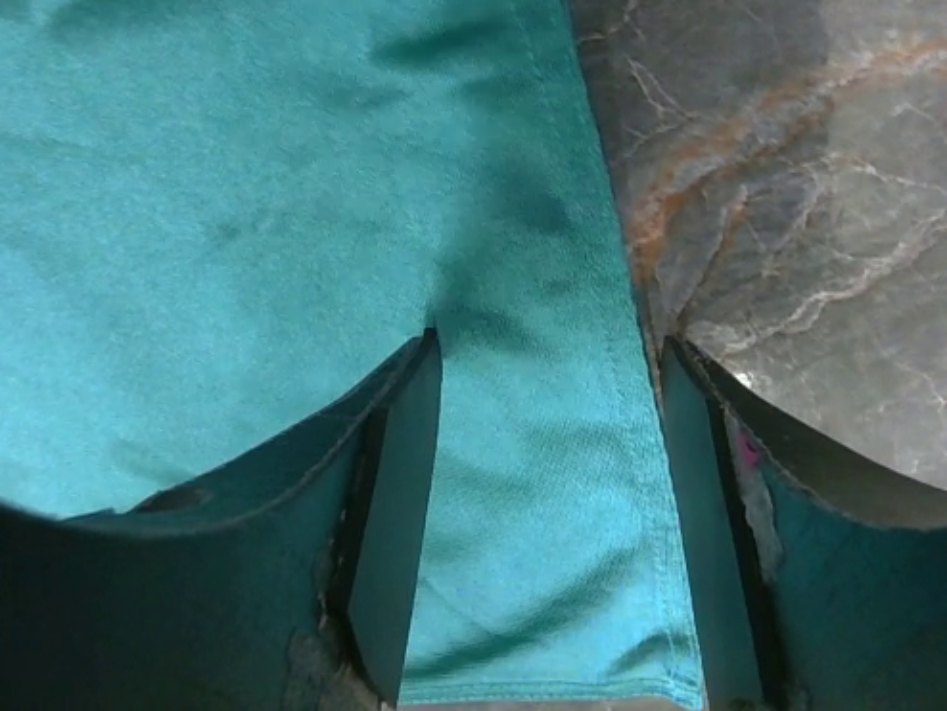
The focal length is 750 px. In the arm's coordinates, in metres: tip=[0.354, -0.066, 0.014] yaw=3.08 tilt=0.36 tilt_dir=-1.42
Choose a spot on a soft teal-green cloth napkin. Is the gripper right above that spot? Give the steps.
Soft teal-green cloth napkin: at (271, 127)
Where the gripper would land: (551, 351)
Offset right in the image ≈ -0.049 m
Offset up in the image ≈ 0.046 m
Image right, in the arm's axes = (cos(yaw), sin(yaw)) = (cos(3.08), sin(3.08)) = (-0.998, 0.062)
Image up, in the arm's axes = (-sin(yaw), cos(yaw)) = (-0.062, -0.998)
Move = offset right × image right + offset up × image up = -0.049 × (-0.998, 0.062) + 0.046 × (-0.062, -0.998) = (0.046, -0.049) m
New position = tip + move = (0.354, -0.066) + (0.046, -0.049) = (0.400, -0.115) m
Distance to move = √(0.046² + (-0.049)²) = 0.067 m
Lined up (within 0.02 m)? 0.067 ≥ 0.02, so no
